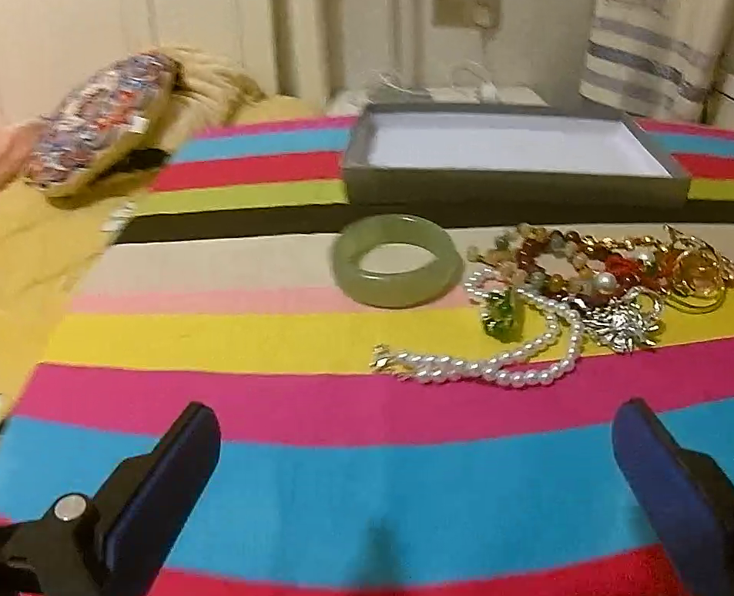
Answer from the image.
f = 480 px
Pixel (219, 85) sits 97.9 centimetres from the camera.
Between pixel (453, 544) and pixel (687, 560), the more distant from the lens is pixel (453, 544).
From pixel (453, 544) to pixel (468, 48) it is 118.6 centimetres.
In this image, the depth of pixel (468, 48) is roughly 107.4 centimetres.
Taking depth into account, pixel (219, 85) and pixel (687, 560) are 113.3 centimetres apart.
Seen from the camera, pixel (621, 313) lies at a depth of 24.4 centimetres.
